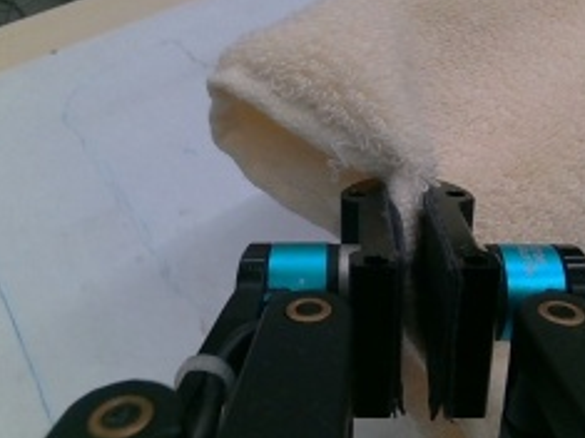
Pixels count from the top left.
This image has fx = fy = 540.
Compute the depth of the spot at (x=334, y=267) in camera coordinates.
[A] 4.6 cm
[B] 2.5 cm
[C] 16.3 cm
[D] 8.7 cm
D
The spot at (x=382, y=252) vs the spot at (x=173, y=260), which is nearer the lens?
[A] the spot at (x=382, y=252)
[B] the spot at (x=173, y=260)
A
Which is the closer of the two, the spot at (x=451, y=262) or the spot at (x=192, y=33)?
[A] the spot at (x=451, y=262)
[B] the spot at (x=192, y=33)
A
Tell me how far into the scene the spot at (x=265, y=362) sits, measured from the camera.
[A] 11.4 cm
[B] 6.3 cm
B
